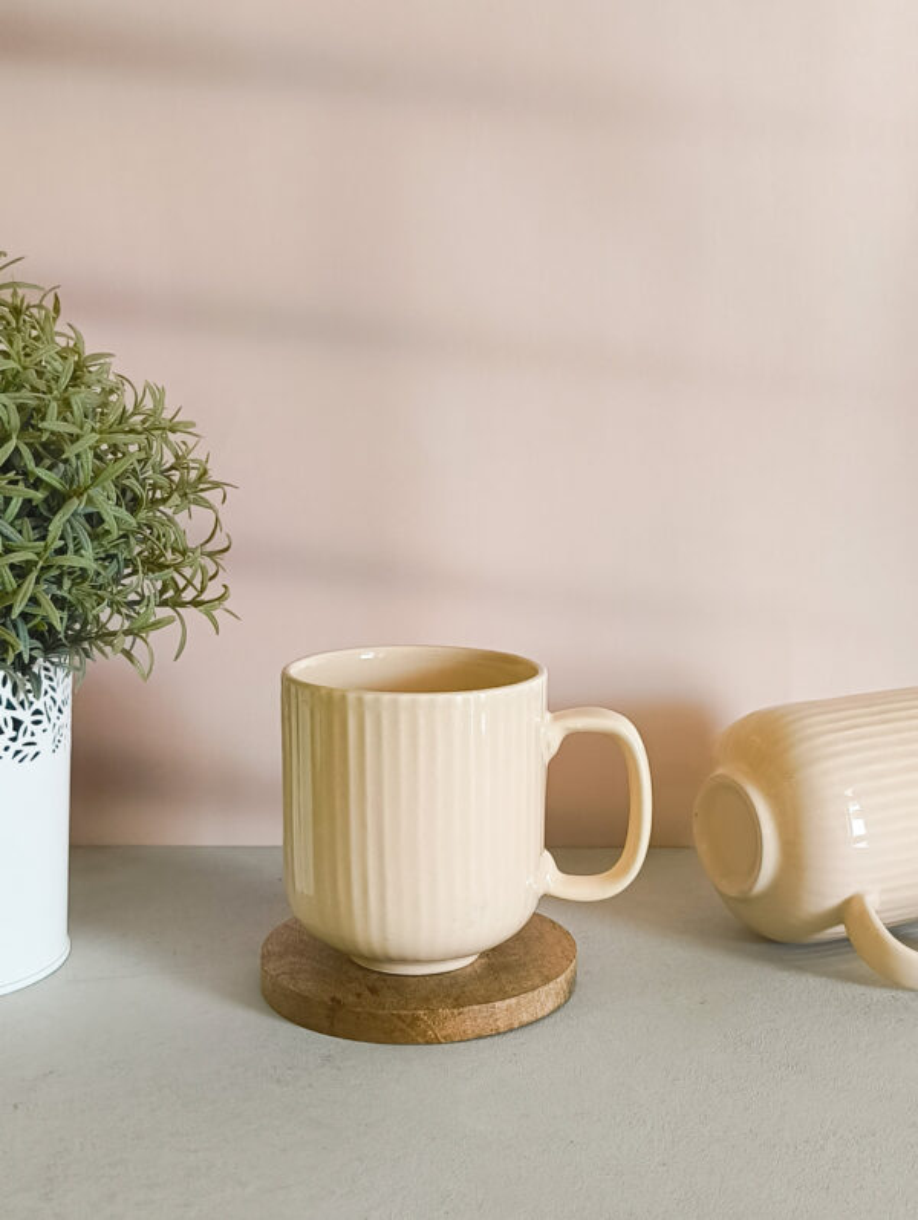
The round wood coaster at (418,998) further away than the spot at pixel (623,444)?
Answer: no
Say how far the mug rim at (416,648) is from the round wood coaster at (418,998). [cm] Leave out the unit.
Answer: 12.9
farther from camera: the spot at pixel (282,585) than the beige ceramic mug at (432,801)?
Answer: yes
How far are the beige ceramic mug at (432,801) and the spot at pixel (124,781) from each other (cm)? Leave out the unit.
Answer: 21.0
